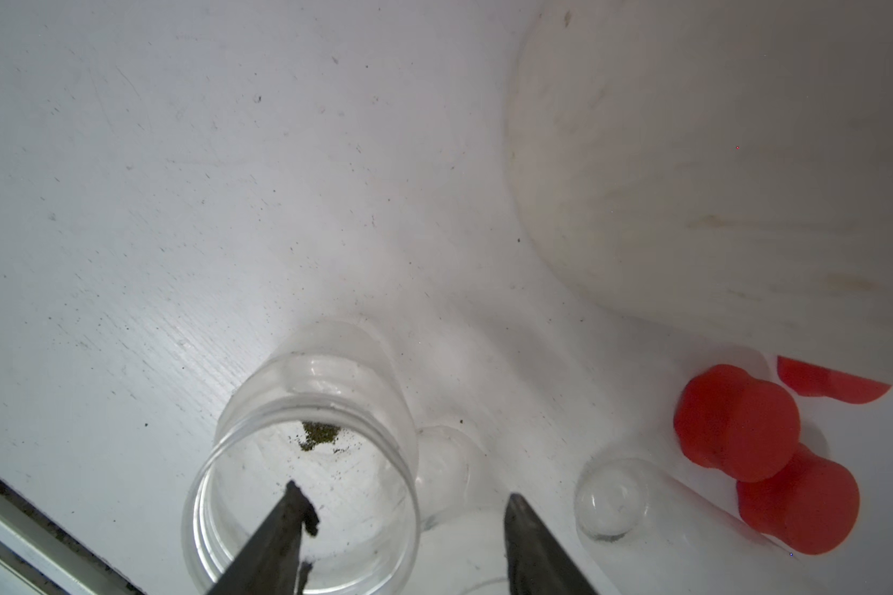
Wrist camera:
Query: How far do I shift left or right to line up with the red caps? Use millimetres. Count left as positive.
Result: -213
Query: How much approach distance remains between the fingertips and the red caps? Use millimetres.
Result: 116
